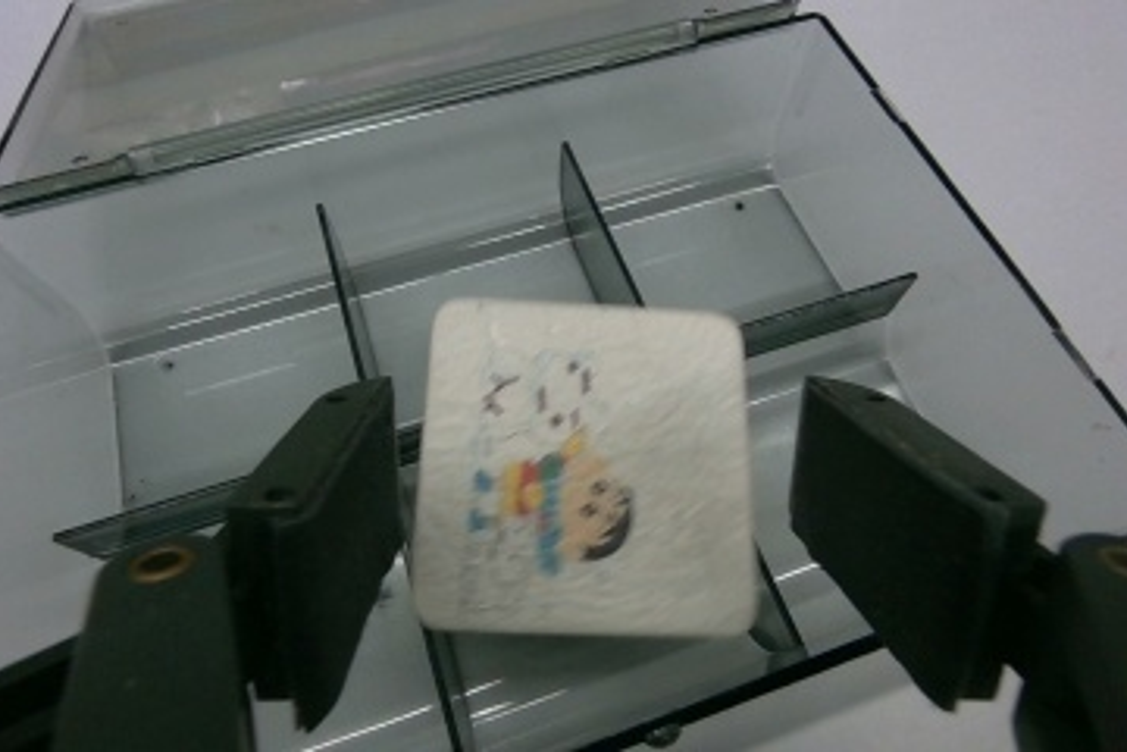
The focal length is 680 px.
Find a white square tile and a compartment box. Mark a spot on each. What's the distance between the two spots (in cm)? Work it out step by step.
White square tile: pixel (583, 471), depth ≈ 9.3 cm
Compartment box: pixel (176, 330), depth ≈ 16.7 cm
Difference in the image plane ≈ 9.9 cm
Depth difference = 16.7 - 9.3 = 7.4 cm
Distance = sqrt(difference in the image plane^2 + depth difference^2) = sqrt(9.9^2 + 7.4^2) = 12.4 cm
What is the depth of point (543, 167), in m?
0.170
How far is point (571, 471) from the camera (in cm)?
9.3
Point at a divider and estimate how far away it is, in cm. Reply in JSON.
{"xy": [349, 314], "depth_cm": 14.5}
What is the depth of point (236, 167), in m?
0.141
